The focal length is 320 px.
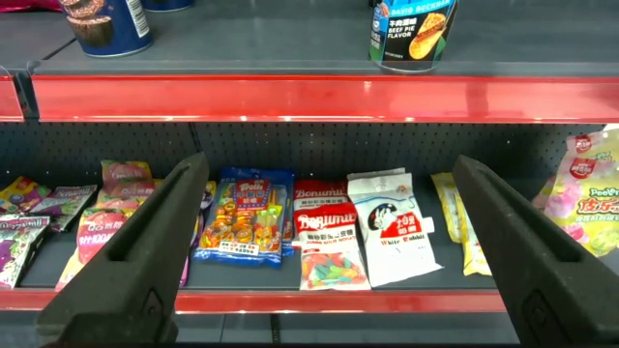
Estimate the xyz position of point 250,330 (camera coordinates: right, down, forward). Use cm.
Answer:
(-15.1, 41.2, 87.1)

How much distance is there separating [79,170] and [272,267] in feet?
1.753

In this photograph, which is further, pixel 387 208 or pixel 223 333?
pixel 223 333

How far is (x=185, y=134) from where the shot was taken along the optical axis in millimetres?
671

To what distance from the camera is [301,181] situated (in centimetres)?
73.2

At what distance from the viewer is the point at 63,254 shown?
630 mm

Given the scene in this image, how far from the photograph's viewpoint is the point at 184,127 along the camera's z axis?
0.659m

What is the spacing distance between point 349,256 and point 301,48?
15.39 inches

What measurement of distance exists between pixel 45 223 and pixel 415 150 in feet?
2.629

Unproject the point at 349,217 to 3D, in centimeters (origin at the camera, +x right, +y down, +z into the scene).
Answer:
(8.7, 6.9, 60.6)

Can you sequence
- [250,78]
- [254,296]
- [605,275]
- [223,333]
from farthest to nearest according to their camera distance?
[223,333] > [254,296] > [250,78] > [605,275]

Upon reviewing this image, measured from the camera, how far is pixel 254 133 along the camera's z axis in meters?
0.668

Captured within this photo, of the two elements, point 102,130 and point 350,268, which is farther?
point 102,130

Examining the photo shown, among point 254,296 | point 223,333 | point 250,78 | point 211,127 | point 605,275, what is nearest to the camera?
point 605,275

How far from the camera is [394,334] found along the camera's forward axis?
2.827 feet

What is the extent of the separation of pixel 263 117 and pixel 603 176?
59.3 cm

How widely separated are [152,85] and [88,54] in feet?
0.298

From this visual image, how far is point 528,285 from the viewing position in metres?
0.080

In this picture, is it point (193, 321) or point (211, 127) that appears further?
point (193, 321)

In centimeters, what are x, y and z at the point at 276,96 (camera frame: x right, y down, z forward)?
(-2.5, -7.4, 27.1)

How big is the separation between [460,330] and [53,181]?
3.716 feet

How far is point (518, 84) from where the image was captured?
262 millimetres

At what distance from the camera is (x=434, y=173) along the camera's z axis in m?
0.736
